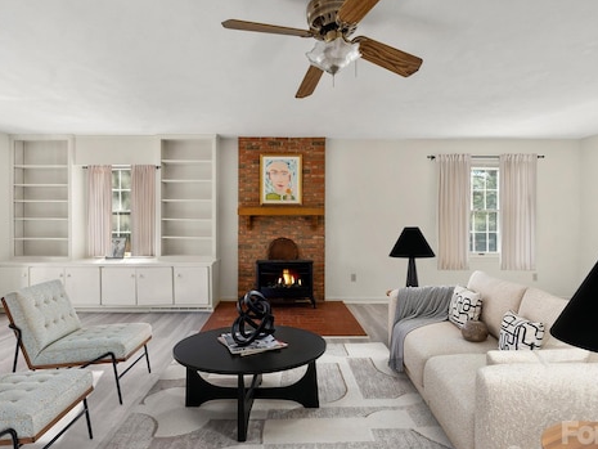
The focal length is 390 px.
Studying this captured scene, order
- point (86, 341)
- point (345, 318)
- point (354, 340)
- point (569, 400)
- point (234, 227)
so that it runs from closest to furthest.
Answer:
point (569, 400), point (86, 341), point (354, 340), point (345, 318), point (234, 227)

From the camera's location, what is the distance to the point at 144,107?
165 inches

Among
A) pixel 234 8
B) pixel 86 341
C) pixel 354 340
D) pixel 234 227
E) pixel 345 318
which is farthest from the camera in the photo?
pixel 234 227

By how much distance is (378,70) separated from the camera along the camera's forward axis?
3197mm

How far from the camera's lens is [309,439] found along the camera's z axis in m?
2.29

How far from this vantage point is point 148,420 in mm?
2501

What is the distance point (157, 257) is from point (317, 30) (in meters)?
4.41

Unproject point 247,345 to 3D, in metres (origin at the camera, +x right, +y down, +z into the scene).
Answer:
(-0.34, 0.79, 2.58)

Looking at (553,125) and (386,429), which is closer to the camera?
(386,429)

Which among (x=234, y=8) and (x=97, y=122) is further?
(x=97, y=122)

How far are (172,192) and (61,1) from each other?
155 inches

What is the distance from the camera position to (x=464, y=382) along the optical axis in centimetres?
217

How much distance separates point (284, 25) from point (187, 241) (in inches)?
164

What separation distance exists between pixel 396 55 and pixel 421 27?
42cm

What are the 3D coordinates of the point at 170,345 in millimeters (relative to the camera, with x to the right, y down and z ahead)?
(-1332, 1244, 4023)

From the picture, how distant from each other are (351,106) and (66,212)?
4.48 meters

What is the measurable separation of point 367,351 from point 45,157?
211 inches

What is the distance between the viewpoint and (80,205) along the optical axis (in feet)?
18.9

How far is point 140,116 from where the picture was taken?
4584mm

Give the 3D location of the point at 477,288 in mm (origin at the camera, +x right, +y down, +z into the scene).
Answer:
(1505, 542, 3407)

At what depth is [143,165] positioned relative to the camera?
568 centimetres

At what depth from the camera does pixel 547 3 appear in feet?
7.44

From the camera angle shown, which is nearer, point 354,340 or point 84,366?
point 84,366
